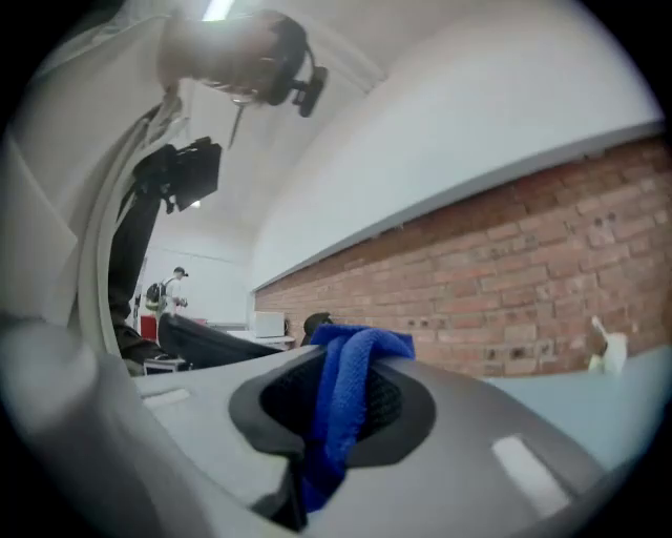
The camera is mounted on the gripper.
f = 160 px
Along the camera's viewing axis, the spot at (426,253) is 0.63 metres out.
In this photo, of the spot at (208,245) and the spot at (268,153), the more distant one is the spot at (208,245).
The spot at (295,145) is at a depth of 1.76 metres.
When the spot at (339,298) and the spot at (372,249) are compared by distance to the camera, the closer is the spot at (372,249).
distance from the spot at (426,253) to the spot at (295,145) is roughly 2.13 metres
